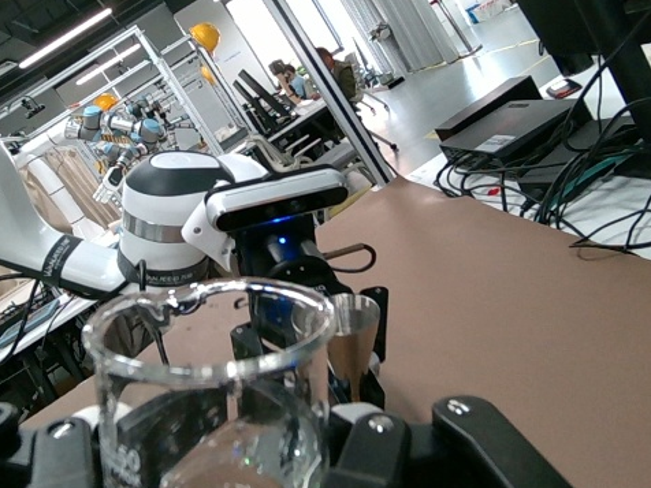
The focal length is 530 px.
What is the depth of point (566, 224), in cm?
68.5
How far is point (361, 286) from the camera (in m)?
0.859
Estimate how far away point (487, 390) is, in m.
0.505
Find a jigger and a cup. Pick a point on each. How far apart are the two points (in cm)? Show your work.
Jigger: at (357, 313), depth ≈ 36.8 cm
Cup: at (205, 427), depth ≈ 9.8 cm
Gap across the image ≈ 8.6 cm
Depth gap = 36.8 - 9.8 = 27.0 cm
Distance = sqrt(gap across the image^2 + depth gap^2) = sqrt(8.6^2 + 27.0^2) = 28.3 cm
